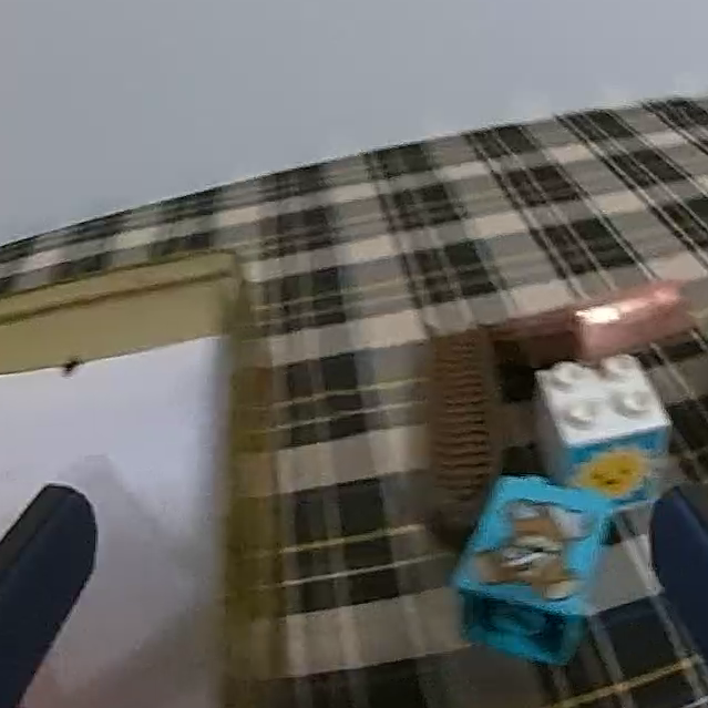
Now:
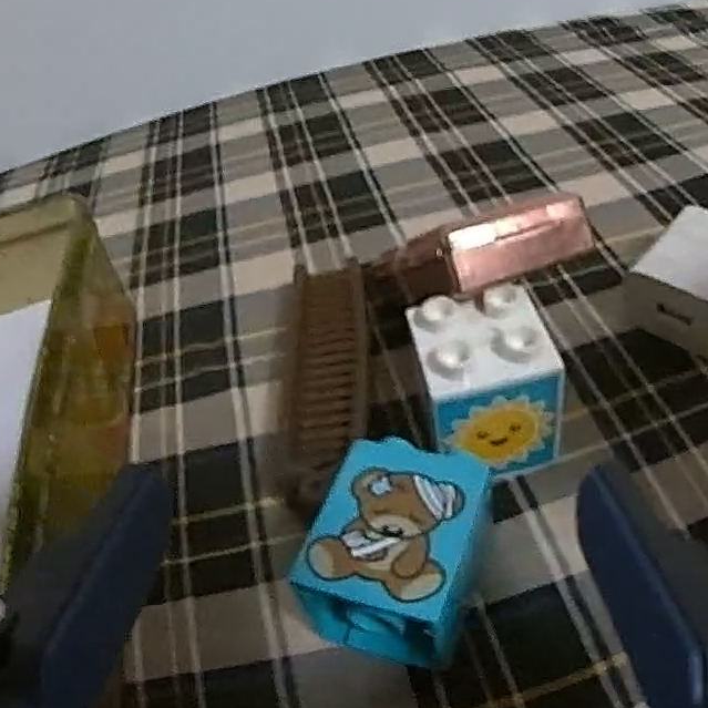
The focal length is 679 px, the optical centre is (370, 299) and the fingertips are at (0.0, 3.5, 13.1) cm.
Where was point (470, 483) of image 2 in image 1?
[596, 513]
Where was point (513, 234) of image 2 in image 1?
[630, 313]
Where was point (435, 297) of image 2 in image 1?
[564, 363]
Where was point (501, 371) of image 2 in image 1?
[621, 425]
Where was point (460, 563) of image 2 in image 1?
[588, 574]
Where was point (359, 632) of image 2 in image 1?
[497, 632]
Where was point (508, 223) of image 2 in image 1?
[626, 304]
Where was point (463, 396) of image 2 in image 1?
[589, 443]
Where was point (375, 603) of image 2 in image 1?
[526, 602]
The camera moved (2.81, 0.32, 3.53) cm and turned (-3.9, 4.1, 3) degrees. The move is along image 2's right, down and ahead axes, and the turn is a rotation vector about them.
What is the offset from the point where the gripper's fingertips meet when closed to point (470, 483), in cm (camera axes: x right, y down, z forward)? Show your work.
In image 1: (596, 513)
Lens distortion: too large to triangulate
Depth by eye ≈ 13.2 cm
Right of the camera = (x - centre x) × depth / focal length = (470 - 370) × 13.2 / 679 = 1.9 cm
Down from the camera = (y - centre y) × depth / focal length = (483 - 299) × 13.2 / 679 = 3.6 cm
Offset = (right, down, depth) - fingertips = (1.9, 3.6, 13.2) - (0.0, 3.5, 13.1) = (1.9, 0.1, 0.1) cm
Would closing now pinch that exact spot? maybe
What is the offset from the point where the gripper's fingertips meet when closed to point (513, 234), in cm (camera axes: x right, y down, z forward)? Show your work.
In image 1: (630, 313)
Lens distortion: too large to triangulate
Depth by eye ≈ 15.9 cm
Right of the camera = (x - centre x) × depth / focal length = (513 - 370) × 15.9 / 679 = 3.3 cm
Down from the camera = (y - centre y) × depth / focal length = (234 - 299) × 15.9 / 679 = -1.5 cm
Offset = (right, down, depth) - fingertips = (3.3, -1.5, 15.9) - (0.0, 3.5, 13.1) = (3.3, -5.0, 2.8) cm
Would closing now pinch that exact spot? no
